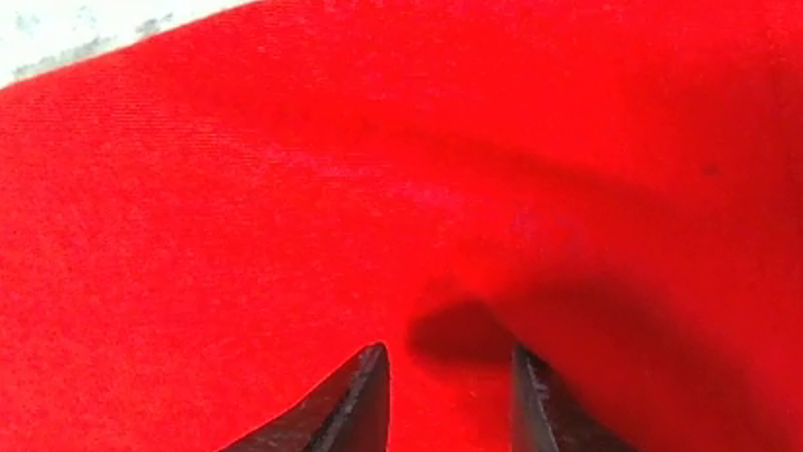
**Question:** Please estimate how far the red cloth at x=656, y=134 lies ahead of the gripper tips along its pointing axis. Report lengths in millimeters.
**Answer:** 12 mm

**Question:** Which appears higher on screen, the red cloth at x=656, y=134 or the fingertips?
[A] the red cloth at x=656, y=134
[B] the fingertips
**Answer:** A

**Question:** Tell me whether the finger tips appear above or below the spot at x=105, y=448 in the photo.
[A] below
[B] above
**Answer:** B

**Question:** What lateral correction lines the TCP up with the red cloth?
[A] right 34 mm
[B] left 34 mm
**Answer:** A

